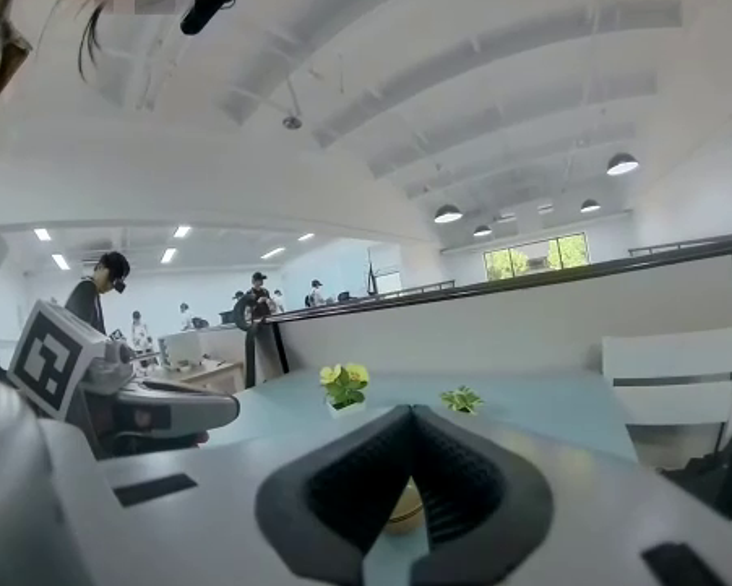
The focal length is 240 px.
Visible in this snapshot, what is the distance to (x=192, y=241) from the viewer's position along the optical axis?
174.17 inches

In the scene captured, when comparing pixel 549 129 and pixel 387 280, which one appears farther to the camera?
pixel 387 280

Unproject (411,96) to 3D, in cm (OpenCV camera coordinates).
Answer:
(49.2, -260.7, 267.7)

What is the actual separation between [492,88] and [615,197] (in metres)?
3.88

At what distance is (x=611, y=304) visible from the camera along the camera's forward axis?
1.374 ft

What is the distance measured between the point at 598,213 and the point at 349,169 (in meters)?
5.36

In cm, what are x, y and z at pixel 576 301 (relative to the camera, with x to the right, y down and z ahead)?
(52.7, 2.3, 47.5)

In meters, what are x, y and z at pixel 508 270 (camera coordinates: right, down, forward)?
(3.102, -0.504, 4.737)

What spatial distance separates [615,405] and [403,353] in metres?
0.64

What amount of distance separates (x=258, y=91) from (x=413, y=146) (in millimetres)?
2566

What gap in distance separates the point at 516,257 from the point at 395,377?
522.6cm

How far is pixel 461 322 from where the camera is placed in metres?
0.69

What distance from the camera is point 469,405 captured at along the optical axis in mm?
406

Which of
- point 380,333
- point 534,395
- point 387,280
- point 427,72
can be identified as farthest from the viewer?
point 387,280

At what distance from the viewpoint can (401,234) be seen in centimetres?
517.5

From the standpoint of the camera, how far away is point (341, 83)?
2519 mm

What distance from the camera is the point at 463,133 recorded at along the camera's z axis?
3382 millimetres

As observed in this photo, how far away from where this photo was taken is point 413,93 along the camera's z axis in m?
2.66

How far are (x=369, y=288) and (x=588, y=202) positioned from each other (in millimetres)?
5335

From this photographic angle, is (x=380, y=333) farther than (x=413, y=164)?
No

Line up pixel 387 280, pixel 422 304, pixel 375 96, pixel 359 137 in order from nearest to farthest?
1. pixel 422 304
2. pixel 375 96
3. pixel 359 137
4. pixel 387 280

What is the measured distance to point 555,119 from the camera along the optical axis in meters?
2.61
